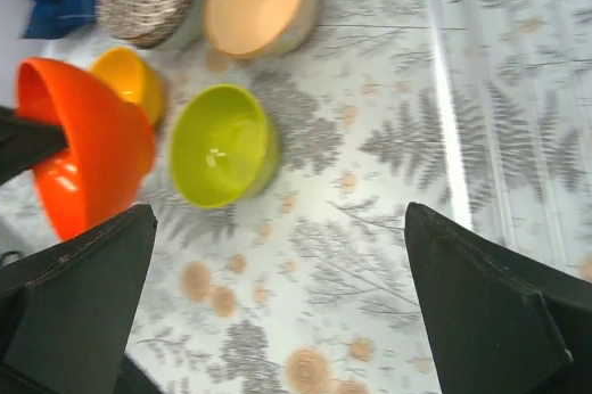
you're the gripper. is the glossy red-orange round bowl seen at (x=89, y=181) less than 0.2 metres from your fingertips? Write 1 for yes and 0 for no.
1

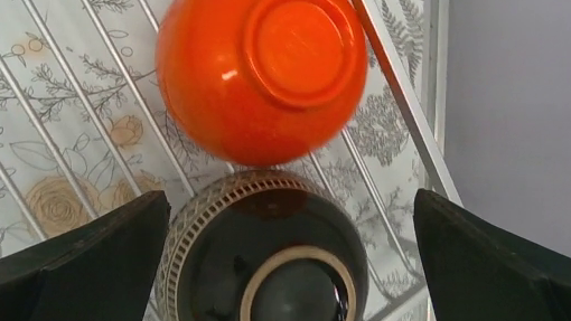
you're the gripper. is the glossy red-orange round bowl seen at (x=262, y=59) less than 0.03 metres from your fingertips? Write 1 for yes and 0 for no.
0

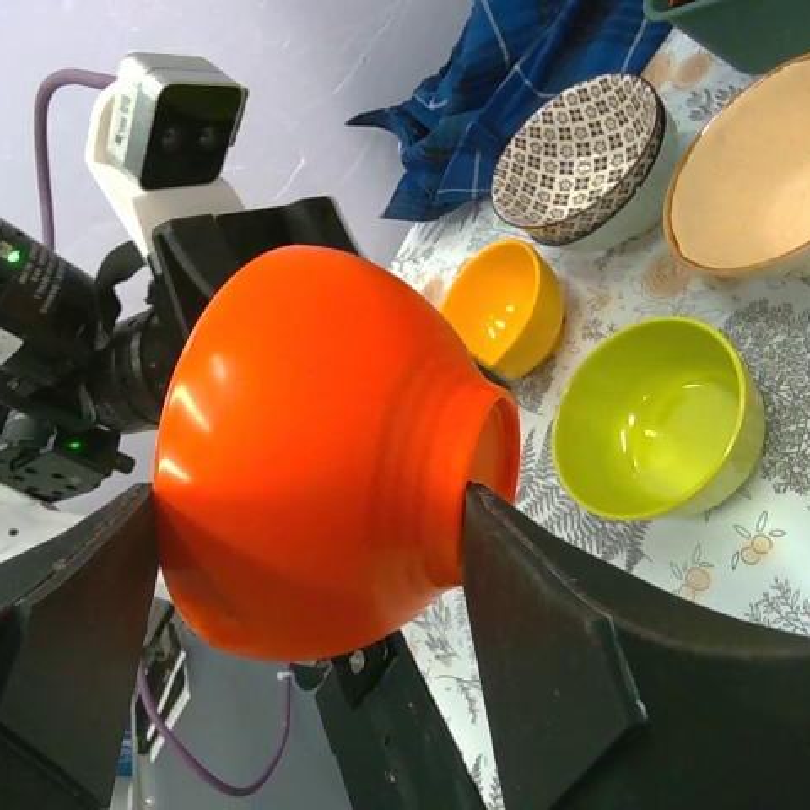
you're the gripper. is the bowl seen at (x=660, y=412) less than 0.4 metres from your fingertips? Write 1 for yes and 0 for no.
1

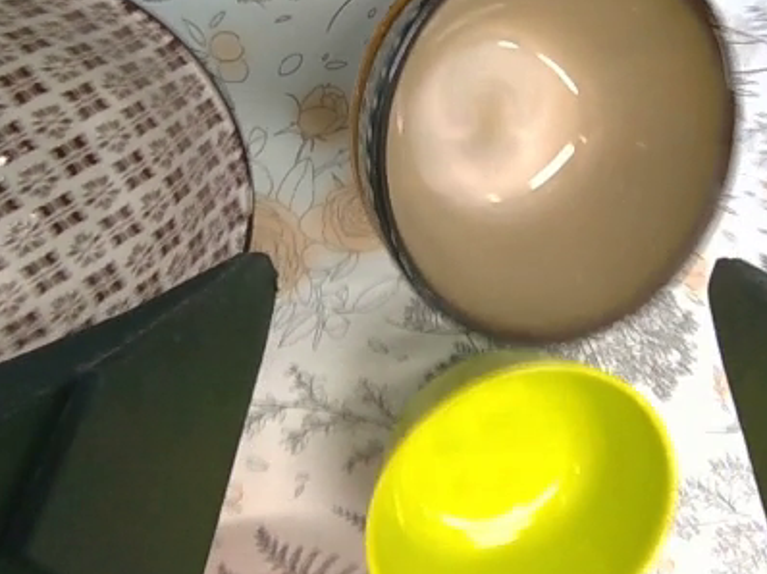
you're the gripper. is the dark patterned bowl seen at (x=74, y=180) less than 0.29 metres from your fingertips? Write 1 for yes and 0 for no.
1

